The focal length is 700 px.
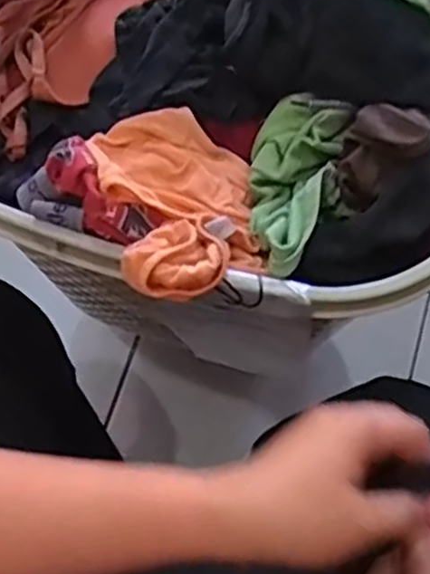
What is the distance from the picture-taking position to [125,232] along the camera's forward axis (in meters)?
0.476

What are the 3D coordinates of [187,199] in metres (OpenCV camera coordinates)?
(-0.020, -0.062, 0.503)

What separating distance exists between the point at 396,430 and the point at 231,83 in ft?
0.935

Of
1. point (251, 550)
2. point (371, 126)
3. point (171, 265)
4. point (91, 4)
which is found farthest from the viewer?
point (91, 4)

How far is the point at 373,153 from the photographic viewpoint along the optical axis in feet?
1.649

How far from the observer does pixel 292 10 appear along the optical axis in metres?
0.513

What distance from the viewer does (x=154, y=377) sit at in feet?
3.452

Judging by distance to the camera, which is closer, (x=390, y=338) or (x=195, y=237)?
(x=195, y=237)

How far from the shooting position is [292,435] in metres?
0.355

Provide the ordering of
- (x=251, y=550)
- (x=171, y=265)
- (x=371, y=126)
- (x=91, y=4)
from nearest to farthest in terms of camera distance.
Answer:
(x=251, y=550), (x=171, y=265), (x=371, y=126), (x=91, y=4)

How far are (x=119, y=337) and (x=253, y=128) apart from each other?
57.4 centimetres

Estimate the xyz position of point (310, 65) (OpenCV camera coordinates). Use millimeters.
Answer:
(68, -160, 522)

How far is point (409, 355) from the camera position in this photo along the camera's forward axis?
1.063 meters

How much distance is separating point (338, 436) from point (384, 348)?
2.455 ft

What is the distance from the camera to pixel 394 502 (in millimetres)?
347

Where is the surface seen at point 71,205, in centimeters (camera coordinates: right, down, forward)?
(-9.8, -5.6, 48.2)

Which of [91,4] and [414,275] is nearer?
[414,275]

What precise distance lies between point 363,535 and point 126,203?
0.857 ft

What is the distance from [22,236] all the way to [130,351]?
0.566 m

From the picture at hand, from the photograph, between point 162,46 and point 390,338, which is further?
point 390,338

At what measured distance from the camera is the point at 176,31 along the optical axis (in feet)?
1.715

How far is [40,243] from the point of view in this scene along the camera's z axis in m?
0.494

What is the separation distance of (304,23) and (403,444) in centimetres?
31.2
